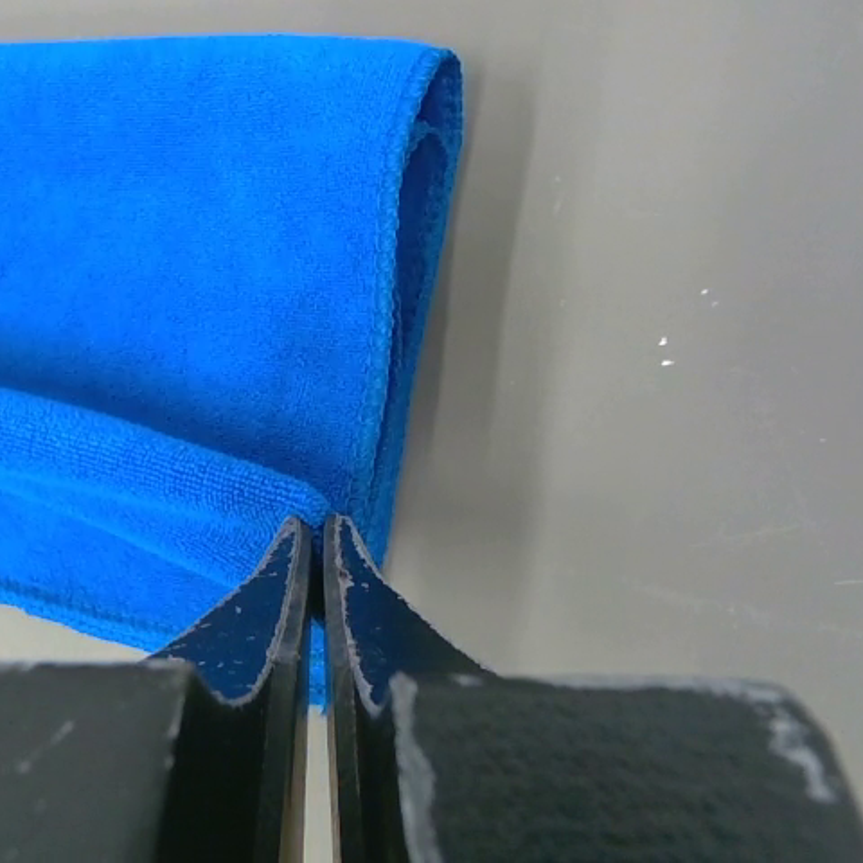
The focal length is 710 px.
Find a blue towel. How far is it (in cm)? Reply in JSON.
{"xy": [96, 292], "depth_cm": 19.6}
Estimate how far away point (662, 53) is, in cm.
17.2
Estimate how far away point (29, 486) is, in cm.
17.9
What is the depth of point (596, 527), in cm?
17.8
